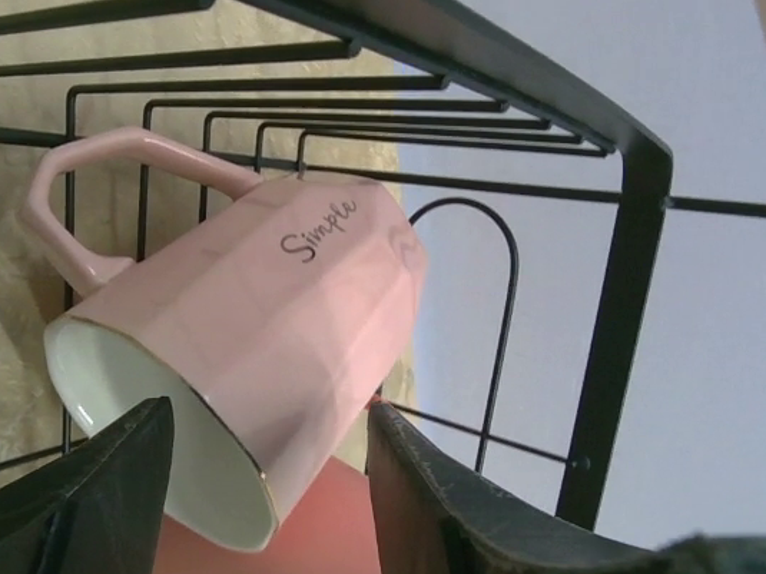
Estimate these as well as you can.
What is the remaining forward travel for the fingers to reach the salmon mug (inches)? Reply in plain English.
The along-axis distance from the fingertips to the salmon mug works out to 0.8 in.
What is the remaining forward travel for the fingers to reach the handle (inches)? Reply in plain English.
The along-axis distance from the fingertips to the handle works out to 1.5 in.
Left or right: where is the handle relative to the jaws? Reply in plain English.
Aligning the TCP with the handle requires a shift to the left.
